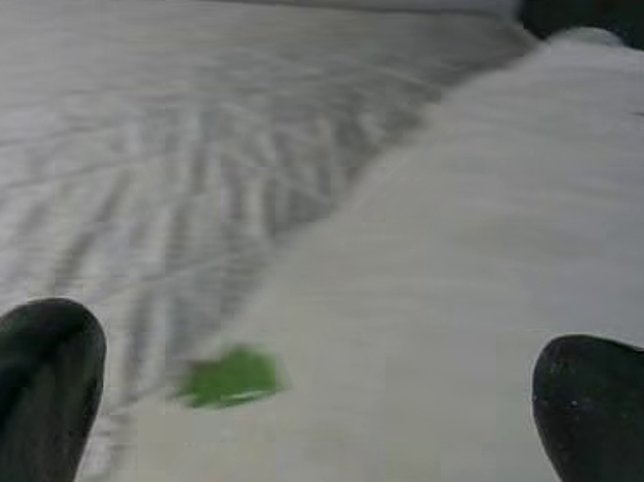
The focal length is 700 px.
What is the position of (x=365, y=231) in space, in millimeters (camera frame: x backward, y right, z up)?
(-314, 19, 4)

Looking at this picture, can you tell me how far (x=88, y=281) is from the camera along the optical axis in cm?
49.8

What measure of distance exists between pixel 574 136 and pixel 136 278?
312mm

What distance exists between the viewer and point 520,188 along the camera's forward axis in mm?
312

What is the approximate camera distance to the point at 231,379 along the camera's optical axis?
0.808ft

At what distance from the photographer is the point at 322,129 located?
80.2 centimetres

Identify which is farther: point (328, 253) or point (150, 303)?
point (150, 303)

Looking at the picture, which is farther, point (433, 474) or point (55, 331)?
point (433, 474)

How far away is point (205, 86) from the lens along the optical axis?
0.899 metres

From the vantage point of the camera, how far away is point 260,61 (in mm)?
1013

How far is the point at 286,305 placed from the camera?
27.8 cm

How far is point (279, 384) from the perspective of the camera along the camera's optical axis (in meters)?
0.235

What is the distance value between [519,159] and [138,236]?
12.97 inches

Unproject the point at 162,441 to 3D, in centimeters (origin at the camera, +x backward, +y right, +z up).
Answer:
(-23.3, -5.5, -6.9)

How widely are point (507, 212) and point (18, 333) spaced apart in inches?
9.52

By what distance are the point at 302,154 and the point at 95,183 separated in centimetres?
21.5

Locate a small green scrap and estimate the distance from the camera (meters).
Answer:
[229, 377], 0.248 meters

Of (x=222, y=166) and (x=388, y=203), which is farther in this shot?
(x=222, y=166)
